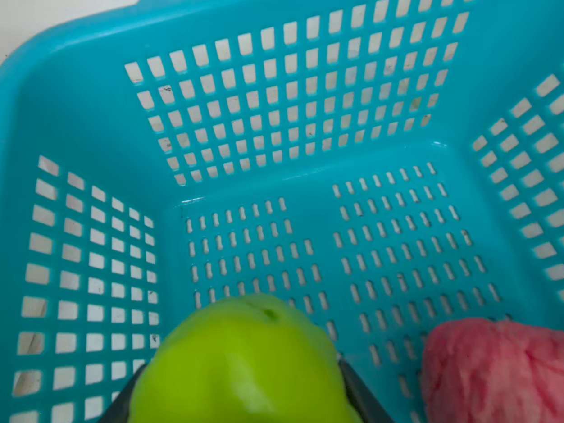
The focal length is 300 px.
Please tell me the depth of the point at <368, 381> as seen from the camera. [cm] 16.9 centimetres.
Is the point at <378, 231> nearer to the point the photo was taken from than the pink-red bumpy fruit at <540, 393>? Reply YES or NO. NO.
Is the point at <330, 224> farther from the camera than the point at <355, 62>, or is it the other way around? The point at <330, 224>.
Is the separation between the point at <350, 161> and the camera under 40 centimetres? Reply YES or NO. YES.
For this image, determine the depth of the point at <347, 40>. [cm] 15.2 centimetres.
